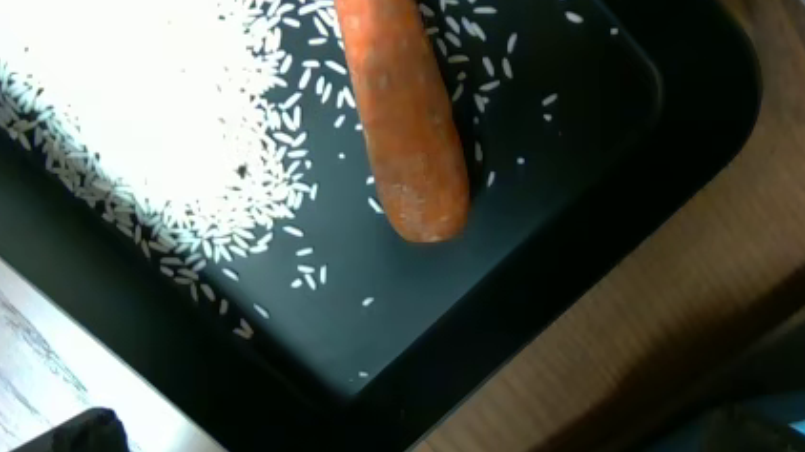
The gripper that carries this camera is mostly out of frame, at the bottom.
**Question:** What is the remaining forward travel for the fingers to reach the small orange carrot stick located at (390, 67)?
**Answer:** 10.8 centimetres

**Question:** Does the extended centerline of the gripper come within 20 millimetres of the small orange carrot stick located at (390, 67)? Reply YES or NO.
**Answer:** NO

